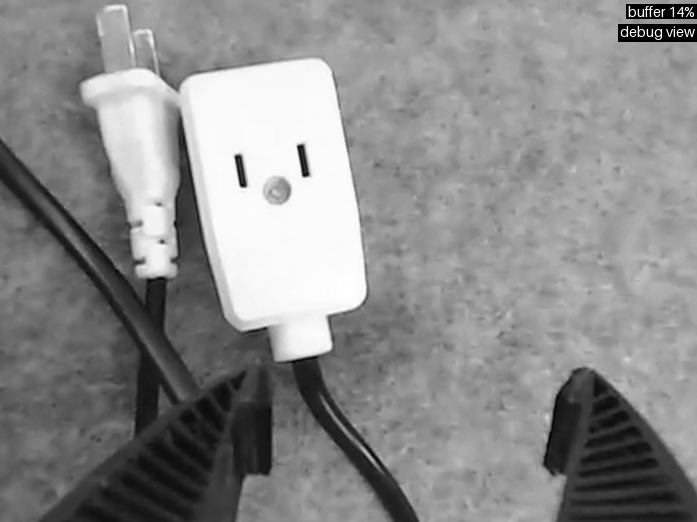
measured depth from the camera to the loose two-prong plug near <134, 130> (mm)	133
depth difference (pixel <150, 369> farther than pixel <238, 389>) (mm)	22
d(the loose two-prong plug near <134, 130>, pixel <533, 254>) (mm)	88
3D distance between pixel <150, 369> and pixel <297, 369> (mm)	29
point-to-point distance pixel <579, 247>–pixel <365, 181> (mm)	50
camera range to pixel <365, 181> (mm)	149
